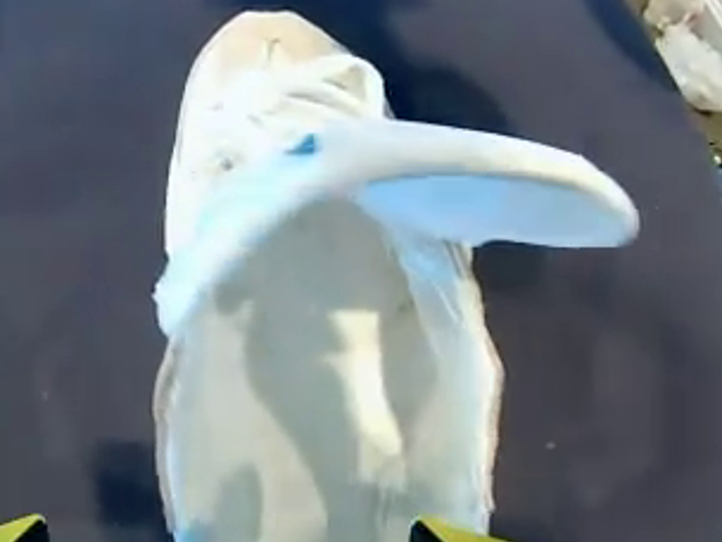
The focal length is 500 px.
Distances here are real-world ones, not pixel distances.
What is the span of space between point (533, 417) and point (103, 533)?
0.204 meters

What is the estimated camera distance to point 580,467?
0.225m

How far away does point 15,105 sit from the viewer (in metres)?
0.221

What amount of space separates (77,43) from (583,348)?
0.325 m

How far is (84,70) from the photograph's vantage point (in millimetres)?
235

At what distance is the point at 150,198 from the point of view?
21.9 cm

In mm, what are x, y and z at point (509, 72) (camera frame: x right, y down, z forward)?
(98, -123, 289)

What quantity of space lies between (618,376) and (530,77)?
0.596 ft

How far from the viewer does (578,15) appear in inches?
12.96

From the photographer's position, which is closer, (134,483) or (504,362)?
(134,483)

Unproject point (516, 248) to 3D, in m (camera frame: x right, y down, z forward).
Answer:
(0.080, -0.013, 0.250)

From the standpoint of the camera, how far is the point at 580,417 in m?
0.232

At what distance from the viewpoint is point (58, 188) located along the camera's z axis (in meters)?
0.212

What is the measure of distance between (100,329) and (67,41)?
180 mm

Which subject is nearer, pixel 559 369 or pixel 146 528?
pixel 146 528

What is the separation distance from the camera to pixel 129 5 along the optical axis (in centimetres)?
25.5

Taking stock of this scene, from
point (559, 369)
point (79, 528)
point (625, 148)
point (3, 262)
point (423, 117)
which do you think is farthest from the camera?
point (625, 148)

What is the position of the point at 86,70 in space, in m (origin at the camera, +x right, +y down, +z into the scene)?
(-0.144, -0.118, 0.235)

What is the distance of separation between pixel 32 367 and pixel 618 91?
39.5 centimetres

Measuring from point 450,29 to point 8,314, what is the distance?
29.7cm

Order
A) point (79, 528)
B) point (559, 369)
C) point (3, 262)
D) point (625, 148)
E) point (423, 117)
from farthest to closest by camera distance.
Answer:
point (625, 148), point (423, 117), point (559, 369), point (3, 262), point (79, 528)

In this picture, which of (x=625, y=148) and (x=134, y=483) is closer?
(x=134, y=483)

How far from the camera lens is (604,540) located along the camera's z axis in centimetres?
21.7
